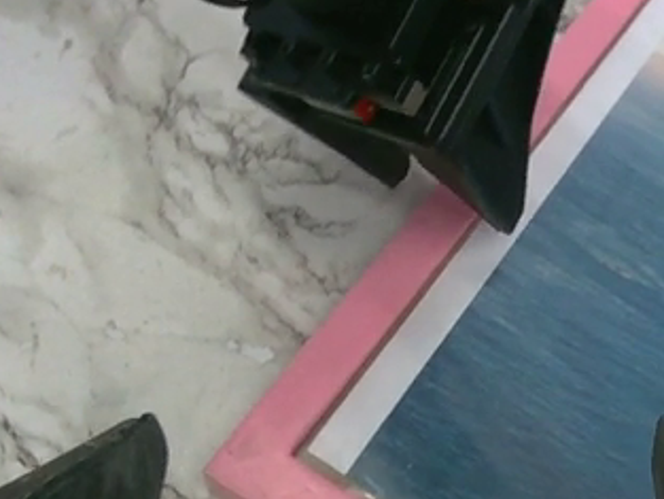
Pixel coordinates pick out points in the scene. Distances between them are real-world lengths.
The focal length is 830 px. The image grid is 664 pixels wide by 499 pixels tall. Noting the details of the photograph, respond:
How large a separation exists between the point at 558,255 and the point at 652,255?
40 millimetres

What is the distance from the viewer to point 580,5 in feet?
1.428

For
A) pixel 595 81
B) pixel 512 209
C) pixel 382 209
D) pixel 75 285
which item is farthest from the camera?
pixel 595 81

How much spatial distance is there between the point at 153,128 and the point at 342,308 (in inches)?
5.08

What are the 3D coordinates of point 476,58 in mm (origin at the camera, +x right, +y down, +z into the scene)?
(43, -56, 249)

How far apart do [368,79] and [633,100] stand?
0.592ft

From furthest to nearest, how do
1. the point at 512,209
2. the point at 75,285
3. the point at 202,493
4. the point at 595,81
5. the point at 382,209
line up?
the point at 595,81 > the point at 382,209 > the point at 75,285 > the point at 512,209 > the point at 202,493

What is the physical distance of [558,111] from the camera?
1.223ft

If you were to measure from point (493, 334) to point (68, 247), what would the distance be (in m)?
0.171

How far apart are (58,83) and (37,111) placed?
0.018 m

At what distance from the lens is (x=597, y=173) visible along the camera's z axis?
35.5 cm

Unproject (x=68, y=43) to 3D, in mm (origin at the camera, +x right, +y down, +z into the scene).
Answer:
(-119, -93, 408)

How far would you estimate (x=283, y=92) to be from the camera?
28.9 cm

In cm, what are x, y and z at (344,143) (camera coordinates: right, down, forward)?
(0.6, -4.1, 33.5)

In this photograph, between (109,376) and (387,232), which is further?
(387,232)

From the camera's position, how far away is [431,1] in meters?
0.253

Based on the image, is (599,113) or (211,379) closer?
(211,379)

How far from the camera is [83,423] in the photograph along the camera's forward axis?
0.989 ft

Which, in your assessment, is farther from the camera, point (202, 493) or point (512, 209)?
point (512, 209)

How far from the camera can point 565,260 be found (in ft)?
1.081

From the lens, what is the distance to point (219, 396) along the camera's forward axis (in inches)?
12.13

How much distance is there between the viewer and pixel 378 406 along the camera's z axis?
29.2 centimetres

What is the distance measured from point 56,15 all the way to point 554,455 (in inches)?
12.07
